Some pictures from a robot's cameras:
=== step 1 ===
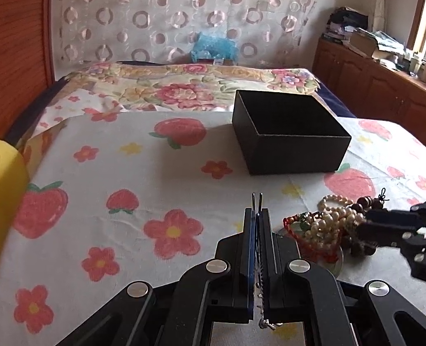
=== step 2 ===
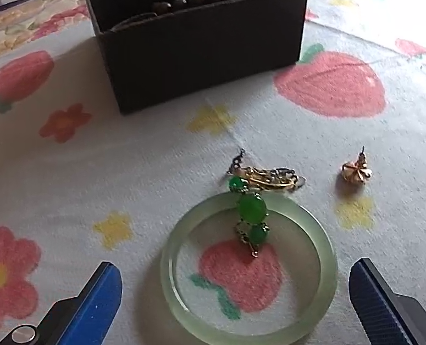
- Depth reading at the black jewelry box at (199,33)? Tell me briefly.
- It's roughly 0.177 meters from the lens.
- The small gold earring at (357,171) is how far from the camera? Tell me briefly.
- Roughly 0.158 meters.
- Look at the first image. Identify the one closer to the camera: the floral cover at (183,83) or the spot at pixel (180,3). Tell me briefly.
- The closer one is the floral cover at (183,83).
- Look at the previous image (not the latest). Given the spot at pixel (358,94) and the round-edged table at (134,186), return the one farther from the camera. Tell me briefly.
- That would be the spot at pixel (358,94).
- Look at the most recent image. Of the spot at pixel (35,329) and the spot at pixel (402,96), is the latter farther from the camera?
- Yes
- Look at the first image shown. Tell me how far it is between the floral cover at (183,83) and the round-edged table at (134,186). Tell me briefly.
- Best guess: 1.080 meters.
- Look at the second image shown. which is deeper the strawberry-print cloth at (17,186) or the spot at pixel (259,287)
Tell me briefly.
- I think the strawberry-print cloth at (17,186).
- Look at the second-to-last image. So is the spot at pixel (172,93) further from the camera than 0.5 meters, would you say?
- Yes
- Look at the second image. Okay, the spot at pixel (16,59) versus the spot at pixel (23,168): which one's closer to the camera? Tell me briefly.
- the spot at pixel (23,168)
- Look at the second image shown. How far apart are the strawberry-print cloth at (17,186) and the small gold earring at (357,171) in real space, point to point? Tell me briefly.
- They're about 0.184 meters apart.
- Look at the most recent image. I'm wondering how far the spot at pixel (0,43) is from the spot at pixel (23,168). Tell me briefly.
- Close to 1.038 meters.
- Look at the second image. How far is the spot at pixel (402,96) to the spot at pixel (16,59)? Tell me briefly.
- I'd say 0.325 meters.
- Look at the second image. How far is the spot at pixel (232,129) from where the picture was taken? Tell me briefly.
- It's about 0.187 meters away.
